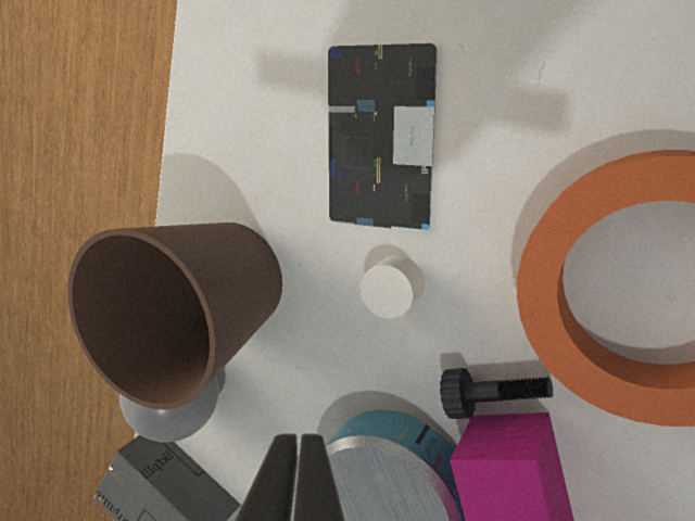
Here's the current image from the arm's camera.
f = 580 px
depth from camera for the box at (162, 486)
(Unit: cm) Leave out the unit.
37.0
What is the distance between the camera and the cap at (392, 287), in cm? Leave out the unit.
27.8
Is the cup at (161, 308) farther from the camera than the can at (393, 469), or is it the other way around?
cup
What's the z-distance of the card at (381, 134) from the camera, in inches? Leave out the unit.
11.0
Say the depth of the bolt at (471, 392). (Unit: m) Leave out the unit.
0.277
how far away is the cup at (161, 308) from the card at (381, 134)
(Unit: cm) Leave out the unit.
15.8
